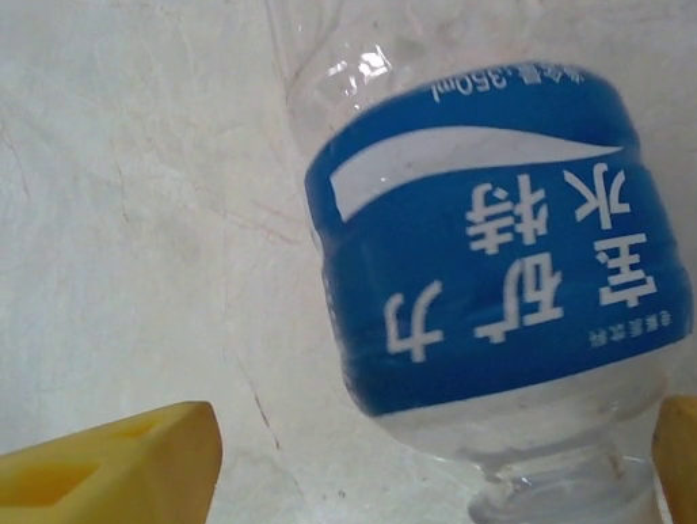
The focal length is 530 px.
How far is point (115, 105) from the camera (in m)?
0.204
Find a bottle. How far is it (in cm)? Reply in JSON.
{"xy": [505, 277], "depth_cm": 6.9}
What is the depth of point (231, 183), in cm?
17.5
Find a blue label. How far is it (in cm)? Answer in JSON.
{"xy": [492, 226], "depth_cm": 7.1}
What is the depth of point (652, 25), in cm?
12.7
